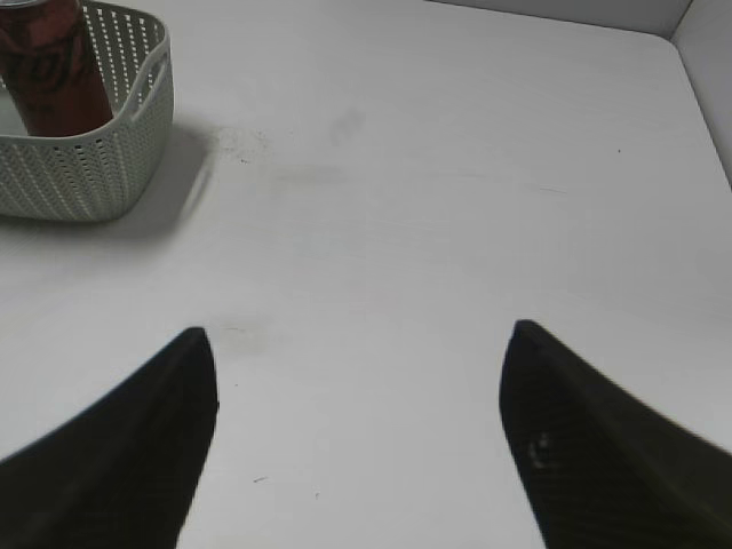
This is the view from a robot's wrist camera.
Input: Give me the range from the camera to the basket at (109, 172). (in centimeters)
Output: 35.1 centimeters
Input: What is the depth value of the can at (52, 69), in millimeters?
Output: 336 millimeters
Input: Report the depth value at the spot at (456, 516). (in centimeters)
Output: 29.1 centimeters
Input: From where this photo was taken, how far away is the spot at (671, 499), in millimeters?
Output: 65 millimeters
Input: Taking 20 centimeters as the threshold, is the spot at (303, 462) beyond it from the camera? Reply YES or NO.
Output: YES
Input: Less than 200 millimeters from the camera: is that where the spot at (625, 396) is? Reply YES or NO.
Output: YES
